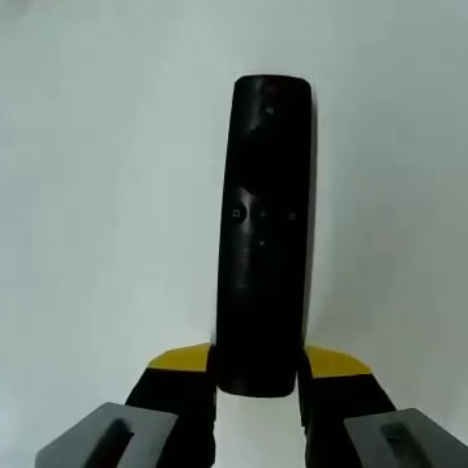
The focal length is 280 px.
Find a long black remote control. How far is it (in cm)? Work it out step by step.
Pixel: (262, 274)
Opposite edges: (221, 234), (307, 238)
Apparent size = sqrt((307 - 221)**2 + (238 - 234)**2) = 86 px
True size ~ 3.5 cm
Distance from the camera = focal length * true size / apparent size = 280 * 3.5 / 86 = 11.4 cm
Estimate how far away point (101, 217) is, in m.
0.131
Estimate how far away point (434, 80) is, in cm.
12.9
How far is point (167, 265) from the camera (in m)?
0.127
